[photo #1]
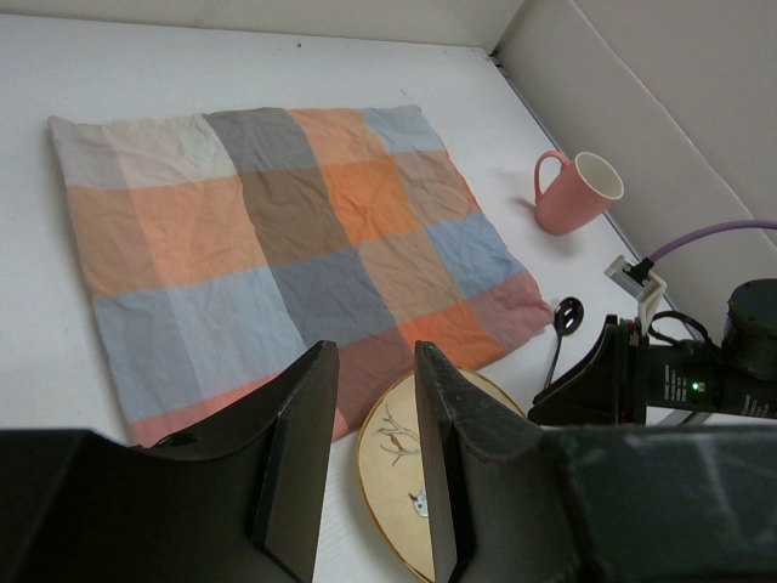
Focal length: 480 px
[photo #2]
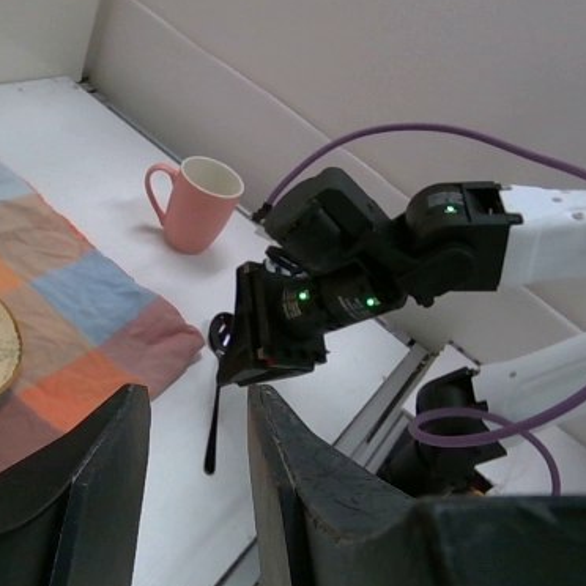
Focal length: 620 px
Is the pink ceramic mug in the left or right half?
Left
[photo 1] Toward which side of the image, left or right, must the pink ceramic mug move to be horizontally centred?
Left
